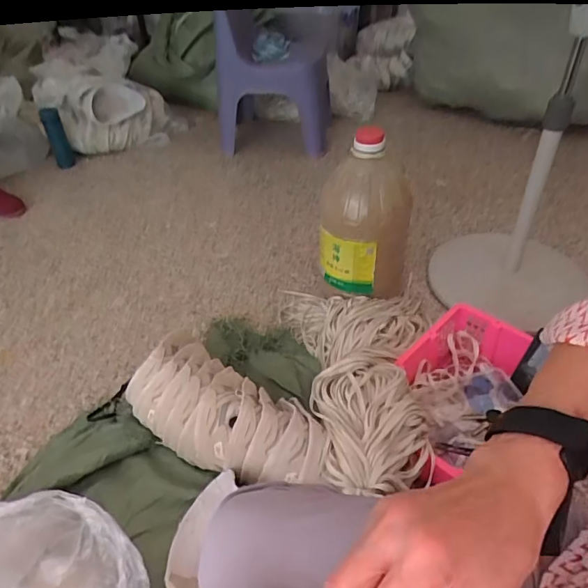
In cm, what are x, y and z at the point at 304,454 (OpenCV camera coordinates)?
(1.6, 25.6, 77.4)

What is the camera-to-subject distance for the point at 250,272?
1320 mm

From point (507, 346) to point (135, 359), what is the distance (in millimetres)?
810

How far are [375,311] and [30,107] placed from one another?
1.234 meters

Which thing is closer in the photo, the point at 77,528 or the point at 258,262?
the point at 77,528

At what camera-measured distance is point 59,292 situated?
1202 millimetres

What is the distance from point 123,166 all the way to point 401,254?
0.896 meters

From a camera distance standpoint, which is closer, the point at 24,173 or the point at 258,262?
the point at 258,262

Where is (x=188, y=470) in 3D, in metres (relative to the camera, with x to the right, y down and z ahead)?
(-0.186, 0.311, 0.855)

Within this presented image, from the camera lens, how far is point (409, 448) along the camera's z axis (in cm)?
78.1

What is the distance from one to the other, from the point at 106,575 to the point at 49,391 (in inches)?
22.48

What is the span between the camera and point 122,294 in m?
1.208

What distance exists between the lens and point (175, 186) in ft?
4.836

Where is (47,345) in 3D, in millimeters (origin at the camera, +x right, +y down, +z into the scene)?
(-554, 115, 1093)

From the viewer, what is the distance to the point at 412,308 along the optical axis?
127.4cm

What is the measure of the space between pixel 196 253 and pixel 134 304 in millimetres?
237

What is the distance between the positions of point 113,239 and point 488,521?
128.3 cm

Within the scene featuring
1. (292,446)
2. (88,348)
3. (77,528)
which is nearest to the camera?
(77,528)

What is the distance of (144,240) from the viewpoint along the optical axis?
1.362 m

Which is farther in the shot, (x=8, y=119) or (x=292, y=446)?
(x=8, y=119)

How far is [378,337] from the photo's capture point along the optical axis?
1058mm

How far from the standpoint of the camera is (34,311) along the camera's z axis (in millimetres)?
1154

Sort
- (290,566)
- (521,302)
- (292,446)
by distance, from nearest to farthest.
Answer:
(290,566) → (292,446) → (521,302)
